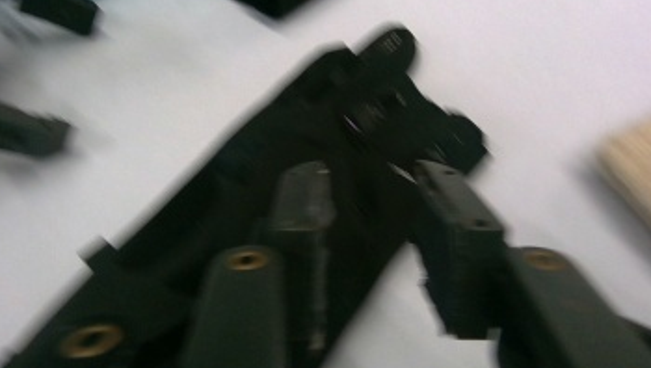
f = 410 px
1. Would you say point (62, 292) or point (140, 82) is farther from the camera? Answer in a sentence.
Of the two, point (62, 292) and point (140, 82), the farther is point (140, 82).
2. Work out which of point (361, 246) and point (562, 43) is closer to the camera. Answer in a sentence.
Looking at point (361, 246) and point (562, 43), the camera sits closer to point (361, 246).
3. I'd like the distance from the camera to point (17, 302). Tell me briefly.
Point (17, 302) has a depth from the camera of 0.164 metres.
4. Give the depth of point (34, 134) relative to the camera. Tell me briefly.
The picture puts point (34, 134) at a depth of 0.182 metres.
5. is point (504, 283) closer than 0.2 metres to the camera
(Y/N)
Y.
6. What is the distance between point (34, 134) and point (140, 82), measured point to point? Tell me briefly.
The distance separating point (34, 134) and point (140, 82) is roughly 0.061 metres.
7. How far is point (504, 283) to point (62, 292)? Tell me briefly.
The distance separating point (504, 283) and point (62, 292) is roughly 0.168 metres.
